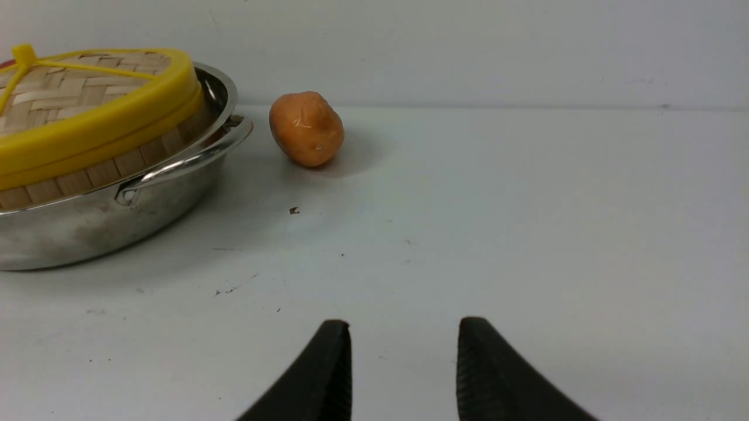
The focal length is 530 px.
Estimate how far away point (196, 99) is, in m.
0.41
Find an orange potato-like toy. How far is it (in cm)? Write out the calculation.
Position in the image: (305, 121)
Opposite edges: (280, 97), (331, 158)
Apparent size = √((331 - 280)² + (158 - 97)²) = 80 px
True size ≈ 7.0 cm
Depth = focal length · true size / apparent size = 530 · 7.0 / 80 = 46.4 cm
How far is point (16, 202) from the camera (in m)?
0.33
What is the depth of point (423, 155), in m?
0.49
